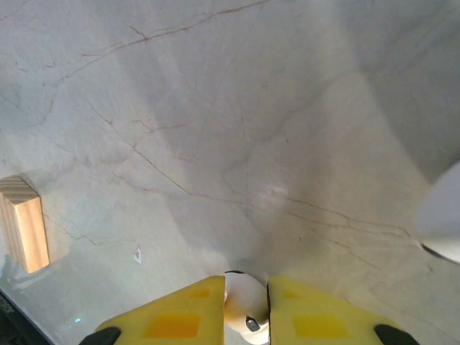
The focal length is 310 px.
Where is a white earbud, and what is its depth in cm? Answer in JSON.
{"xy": [243, 310], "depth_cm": 9.3}
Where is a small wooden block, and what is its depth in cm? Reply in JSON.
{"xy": [21, 222], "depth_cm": 18.6}
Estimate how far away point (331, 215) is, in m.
0.078
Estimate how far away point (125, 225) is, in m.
0.140
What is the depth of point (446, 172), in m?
0.060
